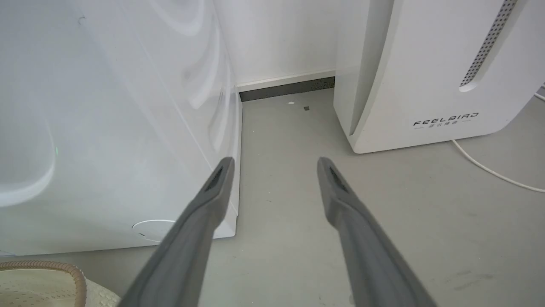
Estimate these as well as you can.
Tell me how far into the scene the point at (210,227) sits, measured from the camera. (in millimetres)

78 millimetres

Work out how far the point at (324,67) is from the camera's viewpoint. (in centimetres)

69.9 centimetres

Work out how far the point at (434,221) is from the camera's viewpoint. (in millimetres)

408 millimetres

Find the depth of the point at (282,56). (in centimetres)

67.2 centimetres

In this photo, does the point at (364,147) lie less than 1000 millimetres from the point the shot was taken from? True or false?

true

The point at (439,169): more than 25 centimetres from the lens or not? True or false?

true

